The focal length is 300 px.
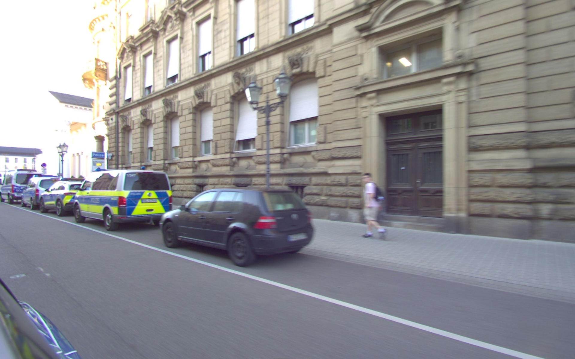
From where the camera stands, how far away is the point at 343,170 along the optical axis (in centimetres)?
1075

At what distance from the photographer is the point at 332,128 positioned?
37.6 feet

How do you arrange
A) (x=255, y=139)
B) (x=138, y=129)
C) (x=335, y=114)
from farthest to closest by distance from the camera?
(x=138, y=129) > (x=255, y=139) > (x=335, y=114)

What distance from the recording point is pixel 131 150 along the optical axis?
2464 cm

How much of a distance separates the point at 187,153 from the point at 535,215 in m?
16.4

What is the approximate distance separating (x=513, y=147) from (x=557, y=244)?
7.94 feet

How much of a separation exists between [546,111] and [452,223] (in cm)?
349

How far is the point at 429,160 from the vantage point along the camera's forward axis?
9580mm

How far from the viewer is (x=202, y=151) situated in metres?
18.2

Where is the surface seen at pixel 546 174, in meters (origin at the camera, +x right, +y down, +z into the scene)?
(6.48, -0.10, 7.36)

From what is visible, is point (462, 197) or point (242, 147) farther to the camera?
point (242, 147)

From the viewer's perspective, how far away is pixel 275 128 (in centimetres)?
1342

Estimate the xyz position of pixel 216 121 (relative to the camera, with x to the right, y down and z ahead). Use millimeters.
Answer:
(-3644, -3052, 16291)

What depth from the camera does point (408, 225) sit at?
9165mm

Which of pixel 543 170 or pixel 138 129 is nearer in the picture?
pixel 543 170

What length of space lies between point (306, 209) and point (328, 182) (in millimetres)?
5272

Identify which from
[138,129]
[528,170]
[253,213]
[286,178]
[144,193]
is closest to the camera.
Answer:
[253,213]

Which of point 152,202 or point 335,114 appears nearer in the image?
point 152,202

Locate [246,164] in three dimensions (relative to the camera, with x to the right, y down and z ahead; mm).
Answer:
(-1828, -683, 14999)

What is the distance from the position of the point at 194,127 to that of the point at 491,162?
15.1 meters

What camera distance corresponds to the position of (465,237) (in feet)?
25.8

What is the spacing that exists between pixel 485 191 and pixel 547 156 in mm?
1545

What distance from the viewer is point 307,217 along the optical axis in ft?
19.4
